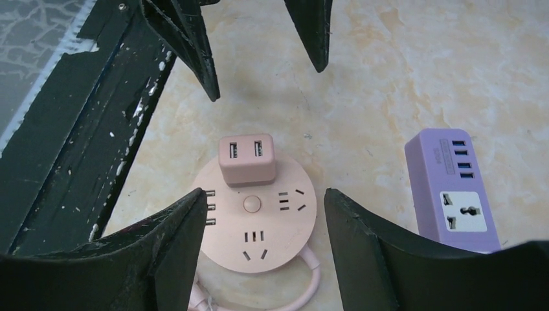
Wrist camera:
Q1. How far are the tips of the gripper jaws from the plug @ (x=246, y=150)?
[A] 2.4 in
[B] 1.2 in
[C] 9.5 in
[D] 4.7 in
A1. A

